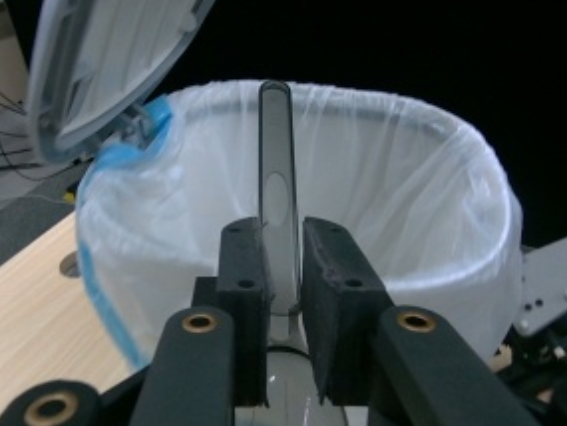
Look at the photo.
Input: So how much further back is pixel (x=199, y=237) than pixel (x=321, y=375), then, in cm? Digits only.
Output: 23.2
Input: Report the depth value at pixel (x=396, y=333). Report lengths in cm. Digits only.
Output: 6.9
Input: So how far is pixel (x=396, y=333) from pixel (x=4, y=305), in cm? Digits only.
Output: 49.9
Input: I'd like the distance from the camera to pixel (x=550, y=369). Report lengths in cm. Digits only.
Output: 31.8
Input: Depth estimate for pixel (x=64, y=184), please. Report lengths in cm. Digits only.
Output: 175.3
